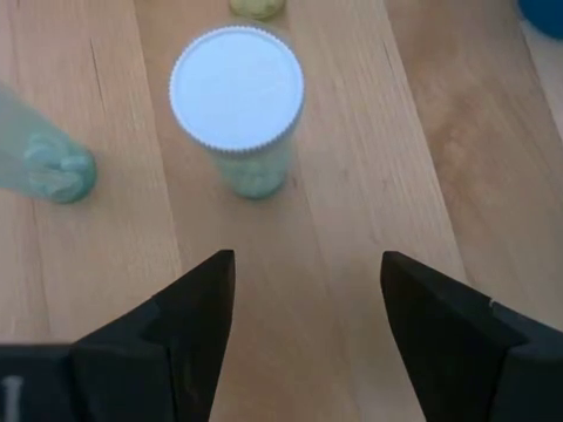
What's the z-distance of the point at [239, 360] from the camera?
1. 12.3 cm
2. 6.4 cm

1

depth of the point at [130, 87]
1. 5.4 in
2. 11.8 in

1

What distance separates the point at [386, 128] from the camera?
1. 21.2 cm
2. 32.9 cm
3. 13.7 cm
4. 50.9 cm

3

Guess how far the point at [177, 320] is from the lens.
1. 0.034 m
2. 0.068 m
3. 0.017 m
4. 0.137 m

2

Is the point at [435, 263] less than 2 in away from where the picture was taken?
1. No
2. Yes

1

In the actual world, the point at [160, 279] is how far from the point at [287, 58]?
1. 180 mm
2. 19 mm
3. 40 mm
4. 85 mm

4

